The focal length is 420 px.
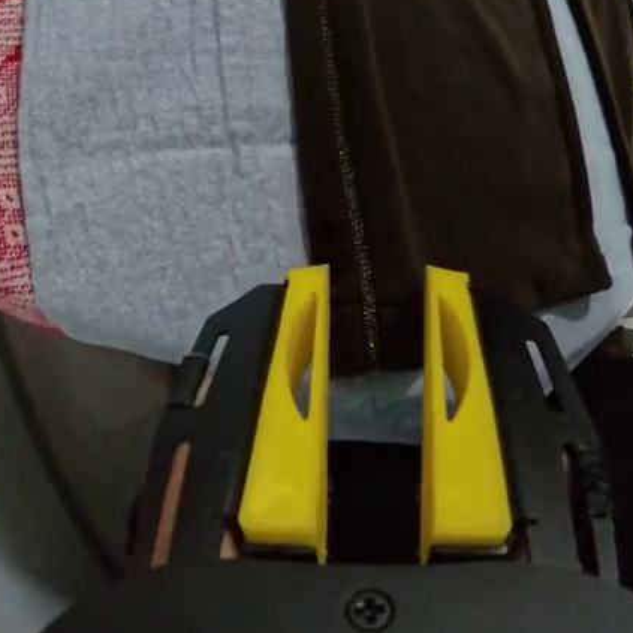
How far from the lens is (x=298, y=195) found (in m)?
0.192

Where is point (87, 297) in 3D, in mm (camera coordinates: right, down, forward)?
(-90, -6, 154)

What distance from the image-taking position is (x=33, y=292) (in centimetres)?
14.6

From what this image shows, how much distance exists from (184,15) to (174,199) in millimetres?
89

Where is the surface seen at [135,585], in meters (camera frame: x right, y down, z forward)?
(-0.027, 0.039, 0.053)

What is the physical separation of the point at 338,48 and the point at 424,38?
0.079 m

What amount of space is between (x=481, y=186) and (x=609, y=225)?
20.6 cm

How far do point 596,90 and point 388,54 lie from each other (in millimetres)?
297

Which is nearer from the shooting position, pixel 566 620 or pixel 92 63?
pixel 566 620

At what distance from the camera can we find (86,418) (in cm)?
96.5

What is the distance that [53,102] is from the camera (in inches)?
5.51

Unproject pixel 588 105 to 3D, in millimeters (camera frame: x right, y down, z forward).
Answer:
(267, -208, 328)

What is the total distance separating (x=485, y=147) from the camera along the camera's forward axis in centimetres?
25.1

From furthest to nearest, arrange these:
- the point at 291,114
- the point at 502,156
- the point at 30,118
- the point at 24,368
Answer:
the point at 24,368
the point at 502,156
the point at 291,114
the point at 30,118

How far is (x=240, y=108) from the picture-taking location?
0.176 m

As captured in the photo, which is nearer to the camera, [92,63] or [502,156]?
[92,63]

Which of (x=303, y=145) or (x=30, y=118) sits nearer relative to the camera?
(x=30, y=118)

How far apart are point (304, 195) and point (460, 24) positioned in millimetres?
184

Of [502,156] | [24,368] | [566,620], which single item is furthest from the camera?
[24,368]

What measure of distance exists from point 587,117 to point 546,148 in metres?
0.110

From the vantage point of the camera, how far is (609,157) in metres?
0.349

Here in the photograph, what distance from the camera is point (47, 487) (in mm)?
766

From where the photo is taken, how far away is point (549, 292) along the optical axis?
28.1 centimetres
